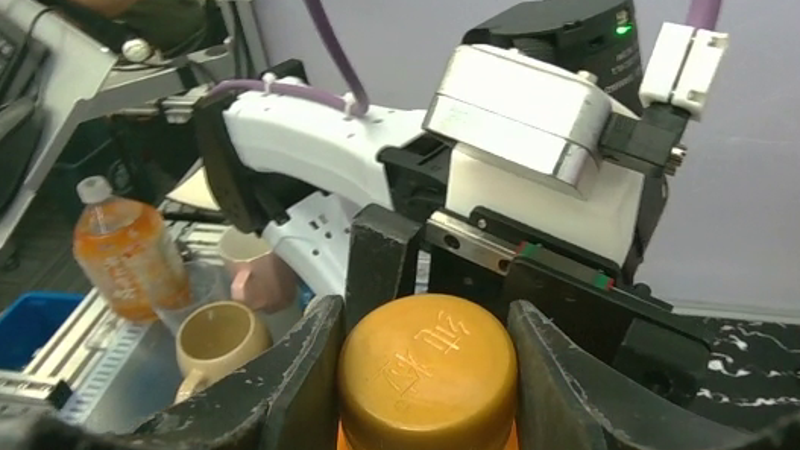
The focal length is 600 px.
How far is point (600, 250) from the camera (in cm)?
17.8
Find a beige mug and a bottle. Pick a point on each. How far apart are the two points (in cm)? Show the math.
Beige mug: pixel (223, 333), depth ≈ 67.1 cm
Bottle: pixel (122, 242), depth ≈ 69.9 cm
Offset in the image plane ≈ 16.7 cm
Depth offset = 69.9 − 67.1 = 2.8 cm
Distance = √(offset in the image plane² + depth offset²) = √(16.7² + 2.8²) = 16.9 cm
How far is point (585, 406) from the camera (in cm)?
8.0
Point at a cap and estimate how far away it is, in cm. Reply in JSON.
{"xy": [425, 377], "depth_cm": 11.5}
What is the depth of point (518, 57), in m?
0.141
